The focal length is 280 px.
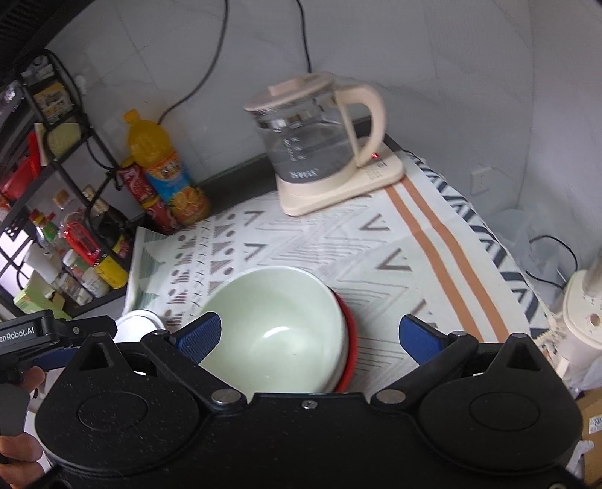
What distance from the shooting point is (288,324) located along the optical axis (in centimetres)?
29.5

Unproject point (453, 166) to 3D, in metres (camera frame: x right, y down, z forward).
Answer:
(0.420, -0.236, 0.712)

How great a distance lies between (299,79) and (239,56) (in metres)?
0.170

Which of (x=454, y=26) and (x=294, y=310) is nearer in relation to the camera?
(x=294, y=310)

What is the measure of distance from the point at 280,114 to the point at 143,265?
395 mm

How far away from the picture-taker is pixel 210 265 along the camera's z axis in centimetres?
47.0

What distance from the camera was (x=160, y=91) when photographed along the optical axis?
17.28 inches

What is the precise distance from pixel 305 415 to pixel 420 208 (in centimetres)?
40.4

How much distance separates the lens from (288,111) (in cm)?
35.8

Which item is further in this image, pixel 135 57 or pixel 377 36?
pixel 377 36

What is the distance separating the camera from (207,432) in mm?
44

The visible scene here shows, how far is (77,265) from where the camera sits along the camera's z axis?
461 mm

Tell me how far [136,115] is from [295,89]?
0.306 metres

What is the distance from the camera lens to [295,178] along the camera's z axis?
0.441m

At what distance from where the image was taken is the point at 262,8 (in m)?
0.372

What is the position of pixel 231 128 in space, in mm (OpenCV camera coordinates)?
(-162, -250, 537)

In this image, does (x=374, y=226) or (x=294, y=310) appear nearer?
(x=294, y=310)

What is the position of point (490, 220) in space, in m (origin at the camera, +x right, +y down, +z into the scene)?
(0.651, -0.095, 0.853)

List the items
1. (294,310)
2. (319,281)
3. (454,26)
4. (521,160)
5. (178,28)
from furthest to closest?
(521,160) > (454,26) > (178,28) > (294,310) > (319,281)

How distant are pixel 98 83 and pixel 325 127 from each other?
482 mm

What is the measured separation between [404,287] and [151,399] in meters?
0.319

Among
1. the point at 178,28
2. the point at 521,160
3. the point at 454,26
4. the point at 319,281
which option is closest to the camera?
the point at 319,281

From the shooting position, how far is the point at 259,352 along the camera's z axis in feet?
0.948
